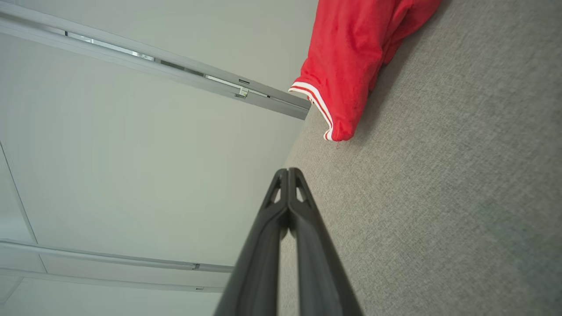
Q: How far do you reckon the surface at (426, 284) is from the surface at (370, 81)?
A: Roughly 16.8 centimeters
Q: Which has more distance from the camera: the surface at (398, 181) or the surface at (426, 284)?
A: The surface at (398, 181)
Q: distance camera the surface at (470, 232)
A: Roughly 12.0 centimeters
